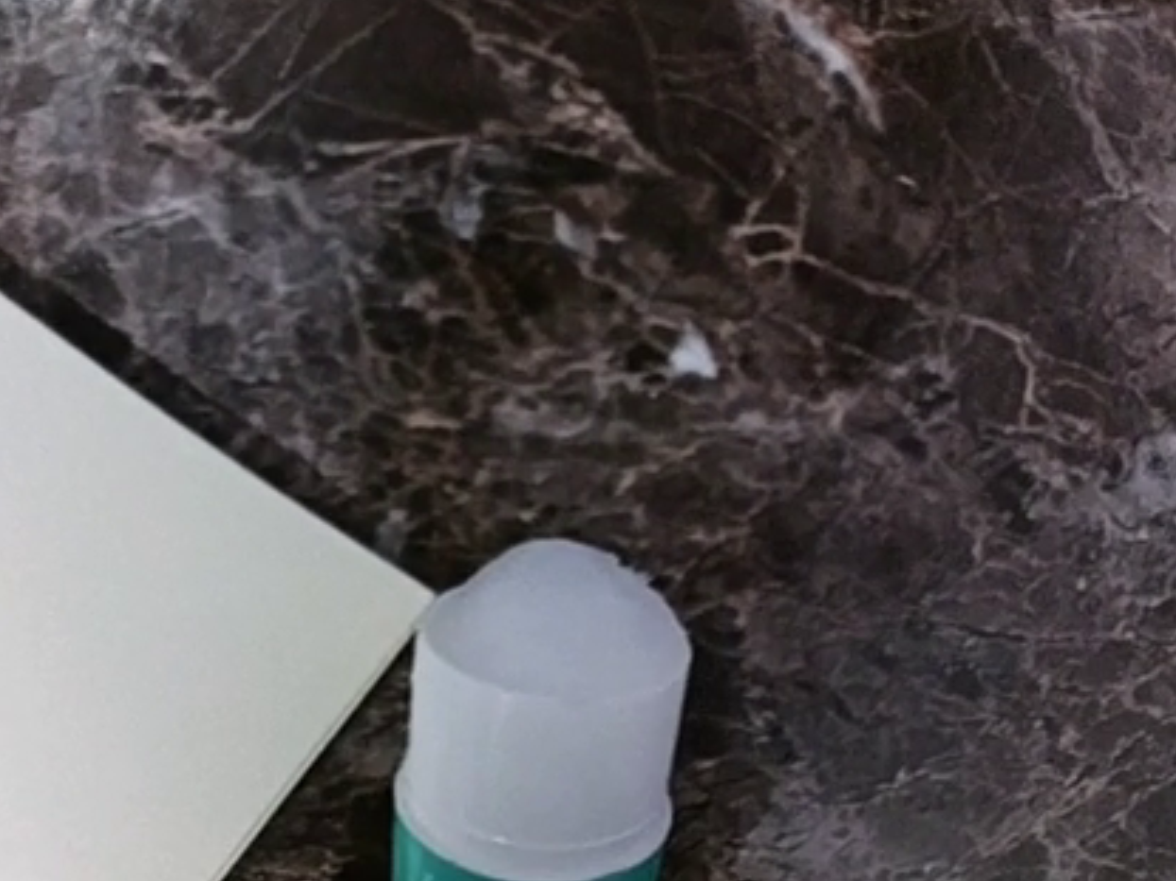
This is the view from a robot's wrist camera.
Tell me how far into the scene the small white cap sits, measured from the camera. I need it in cm. Return JSON.
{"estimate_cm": 6.8}

Estimate the small white cap's real width, not how big it looks in the image. I need it in cm. Return JSON.
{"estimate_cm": 2.0}

How far does the camera sit from the cream envelope, in cm? Return JSON.
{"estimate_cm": 8.4}

